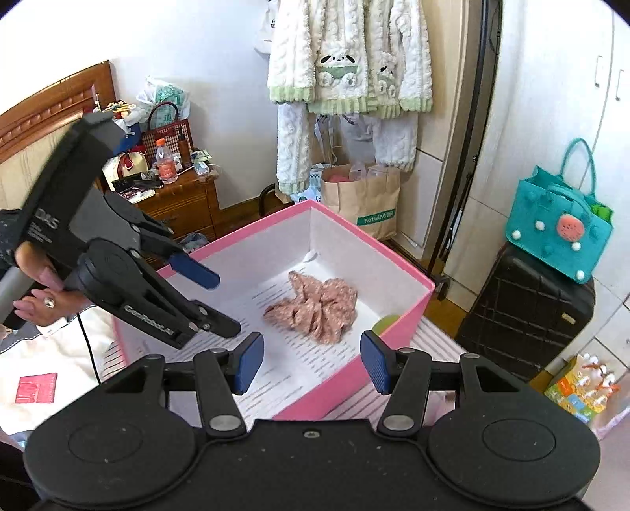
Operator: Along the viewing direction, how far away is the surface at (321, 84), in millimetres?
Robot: 726 mm
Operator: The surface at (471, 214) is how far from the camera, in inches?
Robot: 36.5 in
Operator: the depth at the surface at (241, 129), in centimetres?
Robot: 130.8 cm
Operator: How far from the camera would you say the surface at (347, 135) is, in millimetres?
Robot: 1322 mm
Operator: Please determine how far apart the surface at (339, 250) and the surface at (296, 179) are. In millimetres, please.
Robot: 654 mm
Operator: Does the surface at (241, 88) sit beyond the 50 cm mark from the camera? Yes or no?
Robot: yes
